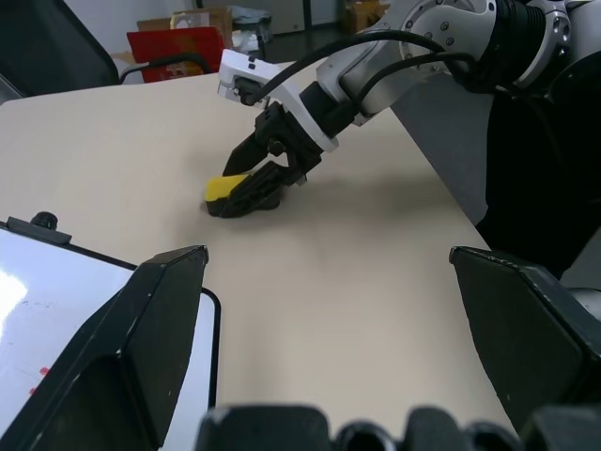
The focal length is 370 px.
**So how much further back is the black underside seen at <215, 208> than point <243, 86>, then? Round it.**
7 centimeters

**how far is it the black underside seen at <215, 208> to point <465, 32>
Round it.**
24 centimeters

**What's the z-distance of point <97, 330> from the camera? Round it.**
6 centimeters

**Find the distance between point <539, 317> and the camera. Round it.**
7 centimeters

**In terms of depth, which comes first from the camera: point <398, 94> or point <502, 309>?**
point <502, 309>

**Point <502, 309> is how far from point <97, 330>? Round it.**
8 centimeters

**what is distance of point <465, 32> to the camera
Round it.**
25 centimeters

